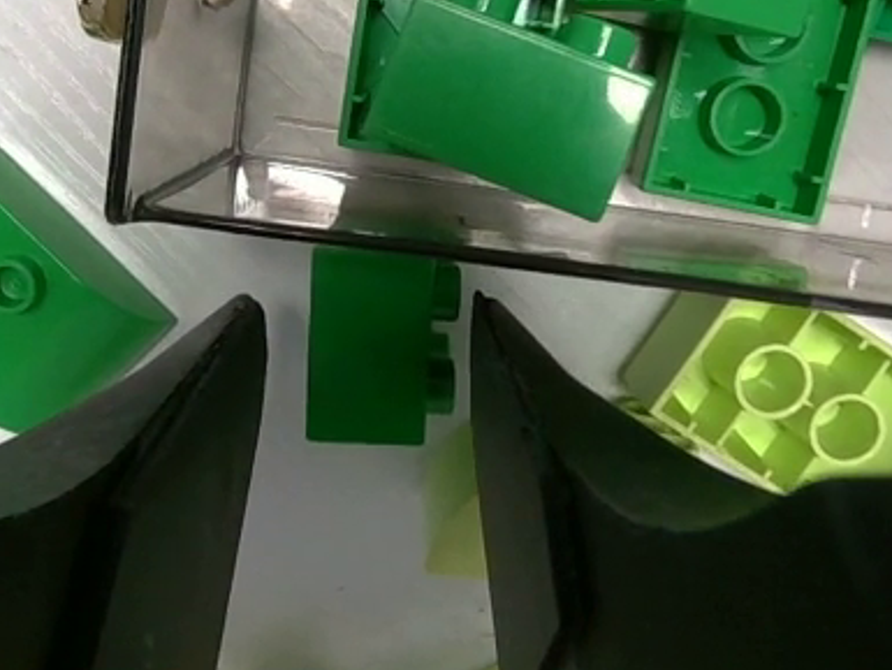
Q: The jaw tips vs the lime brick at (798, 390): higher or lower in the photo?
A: higher
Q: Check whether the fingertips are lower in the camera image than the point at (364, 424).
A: no
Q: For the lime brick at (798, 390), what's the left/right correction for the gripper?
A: 7.3 centimetres to the right
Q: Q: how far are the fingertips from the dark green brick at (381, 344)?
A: 0.9 centimetres
